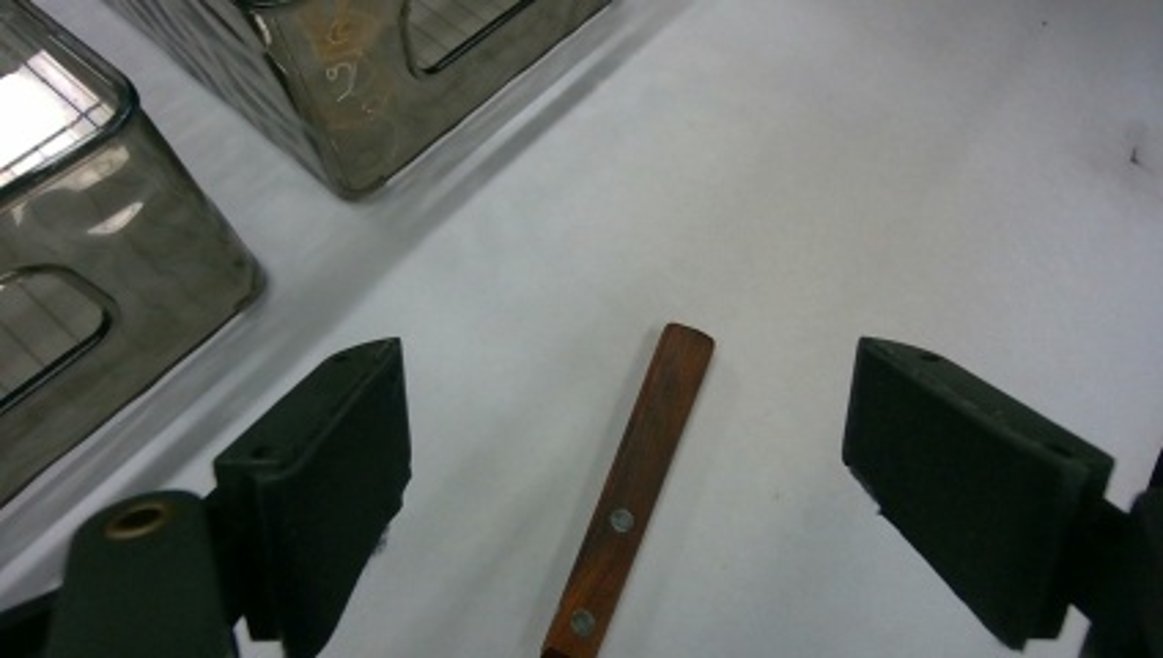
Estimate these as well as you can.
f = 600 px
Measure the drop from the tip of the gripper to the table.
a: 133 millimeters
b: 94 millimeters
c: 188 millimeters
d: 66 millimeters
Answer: d: 66 millimeters
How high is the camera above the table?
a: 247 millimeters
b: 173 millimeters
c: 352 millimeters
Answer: b: 173 millimeters
